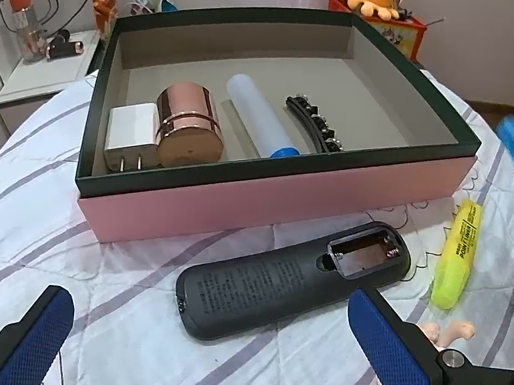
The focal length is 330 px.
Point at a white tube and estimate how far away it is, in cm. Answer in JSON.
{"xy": [259, 120], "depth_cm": 24.5}
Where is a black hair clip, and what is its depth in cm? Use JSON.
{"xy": [316, 126], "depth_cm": 25.6}
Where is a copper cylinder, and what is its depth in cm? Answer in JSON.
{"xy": [189, 128], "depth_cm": 20.8}
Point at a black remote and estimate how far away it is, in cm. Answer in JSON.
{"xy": [292, 280], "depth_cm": 17.9}
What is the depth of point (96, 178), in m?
0.17
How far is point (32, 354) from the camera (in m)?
0.08
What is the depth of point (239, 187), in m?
0.18
